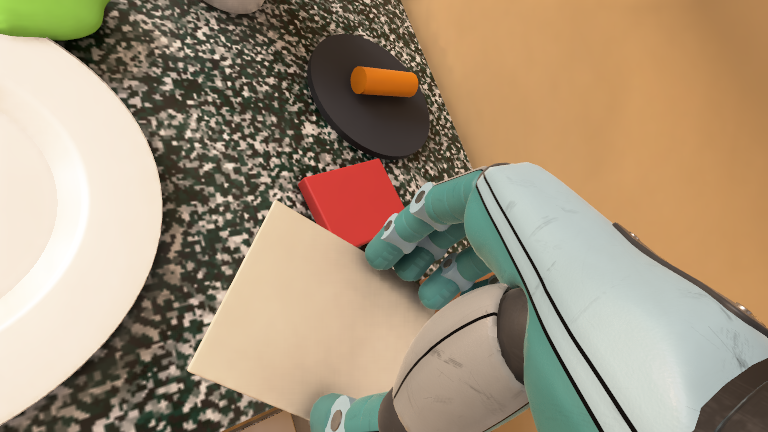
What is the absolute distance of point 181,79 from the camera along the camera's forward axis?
13.41 inches

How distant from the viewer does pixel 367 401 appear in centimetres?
13.7

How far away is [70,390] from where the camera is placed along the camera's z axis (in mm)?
231

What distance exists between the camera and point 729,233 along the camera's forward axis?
42.4 cm

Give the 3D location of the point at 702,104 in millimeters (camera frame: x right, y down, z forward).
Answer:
(314, -110, 426)

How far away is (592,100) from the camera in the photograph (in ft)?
1.653

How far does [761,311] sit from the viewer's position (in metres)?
0.413

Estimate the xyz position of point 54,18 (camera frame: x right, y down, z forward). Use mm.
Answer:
(-210, -126, 275)

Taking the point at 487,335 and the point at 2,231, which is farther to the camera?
the point at 2,231

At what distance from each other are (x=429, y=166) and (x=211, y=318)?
27.9 cm

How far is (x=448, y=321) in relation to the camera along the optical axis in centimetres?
10.2

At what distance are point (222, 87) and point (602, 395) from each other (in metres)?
0.363

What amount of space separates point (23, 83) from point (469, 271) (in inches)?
11.21

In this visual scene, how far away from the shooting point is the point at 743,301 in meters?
0.422

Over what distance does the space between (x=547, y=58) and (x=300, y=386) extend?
509mm

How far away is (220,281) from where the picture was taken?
0.299 metres

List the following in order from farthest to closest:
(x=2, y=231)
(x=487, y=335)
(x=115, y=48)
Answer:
(x=115, y=48)
(x=2, y=231)
(x=487, y=335)

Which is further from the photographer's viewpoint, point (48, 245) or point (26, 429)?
point (48, 245)

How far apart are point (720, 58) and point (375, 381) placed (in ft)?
1.479

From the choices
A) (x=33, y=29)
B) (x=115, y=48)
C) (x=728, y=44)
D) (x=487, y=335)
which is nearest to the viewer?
(x=487, y=335)

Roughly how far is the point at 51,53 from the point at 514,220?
313 mm

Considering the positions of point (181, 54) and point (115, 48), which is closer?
point (115, 48)

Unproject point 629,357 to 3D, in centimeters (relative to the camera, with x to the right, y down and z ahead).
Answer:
(3.9, 2.3, 6.9)
